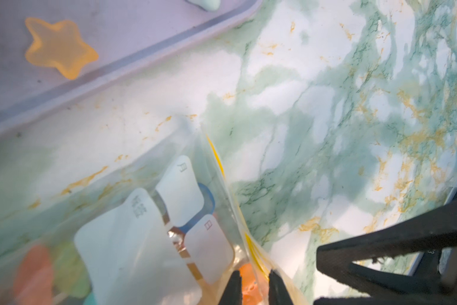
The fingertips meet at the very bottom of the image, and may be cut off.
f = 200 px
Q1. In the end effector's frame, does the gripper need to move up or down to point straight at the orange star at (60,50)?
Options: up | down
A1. up

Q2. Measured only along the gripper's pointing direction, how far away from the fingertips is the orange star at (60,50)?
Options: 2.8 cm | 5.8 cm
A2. 2.8 cm

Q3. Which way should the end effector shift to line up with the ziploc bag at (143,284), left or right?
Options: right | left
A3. left

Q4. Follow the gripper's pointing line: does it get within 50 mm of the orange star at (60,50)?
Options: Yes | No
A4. No

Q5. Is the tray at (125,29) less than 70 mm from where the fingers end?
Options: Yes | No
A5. No

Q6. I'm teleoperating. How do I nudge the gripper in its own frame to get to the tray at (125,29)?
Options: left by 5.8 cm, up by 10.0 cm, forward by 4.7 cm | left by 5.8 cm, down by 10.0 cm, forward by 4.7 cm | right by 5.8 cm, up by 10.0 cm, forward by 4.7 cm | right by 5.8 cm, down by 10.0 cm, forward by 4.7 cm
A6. left by 5.8 cm, up by 10.0 cm, forward by 4.7 cm

